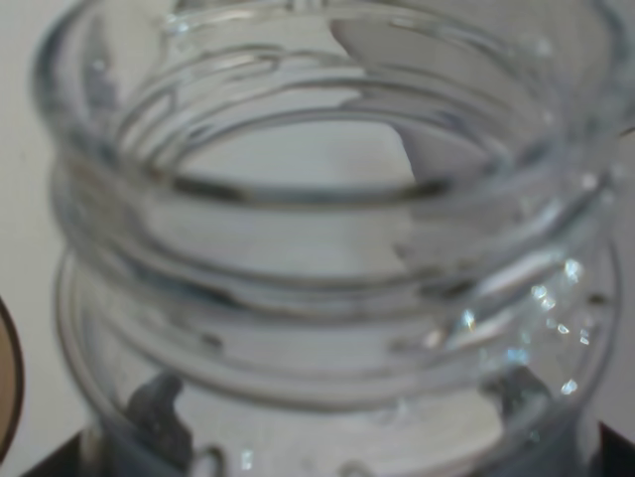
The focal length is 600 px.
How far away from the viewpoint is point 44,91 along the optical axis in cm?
26.9

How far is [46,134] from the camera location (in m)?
0.268

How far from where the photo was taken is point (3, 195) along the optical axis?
0.247 meters

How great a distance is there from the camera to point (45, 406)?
0.233 metres

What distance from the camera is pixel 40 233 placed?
25.3 centimetres

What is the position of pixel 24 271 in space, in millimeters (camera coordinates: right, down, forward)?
(-118, 13, 243)

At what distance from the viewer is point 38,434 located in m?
0.228

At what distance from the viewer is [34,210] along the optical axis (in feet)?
0.833

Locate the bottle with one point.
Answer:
(327, 249)

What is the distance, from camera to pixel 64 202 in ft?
0.846
